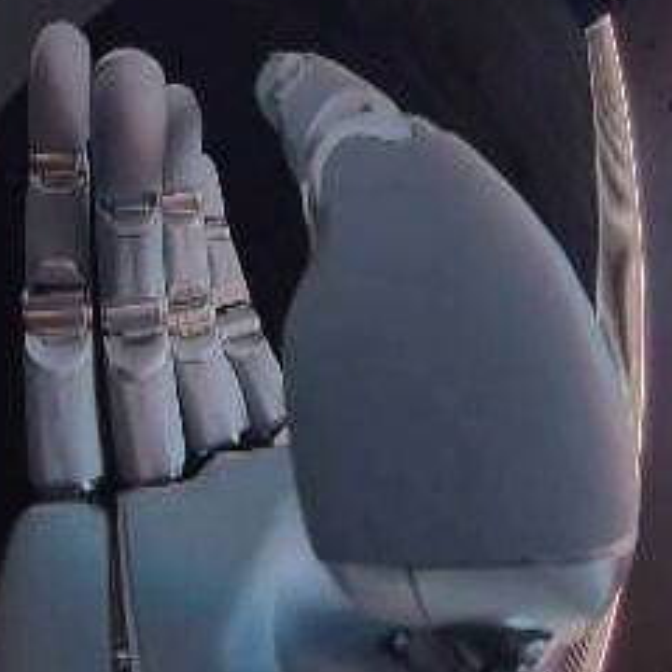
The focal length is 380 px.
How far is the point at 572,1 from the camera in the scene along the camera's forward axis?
82.73 inches

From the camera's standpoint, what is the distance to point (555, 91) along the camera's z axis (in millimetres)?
1657

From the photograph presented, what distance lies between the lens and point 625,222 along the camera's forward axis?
181.2 cm

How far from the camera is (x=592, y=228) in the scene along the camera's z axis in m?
1.86
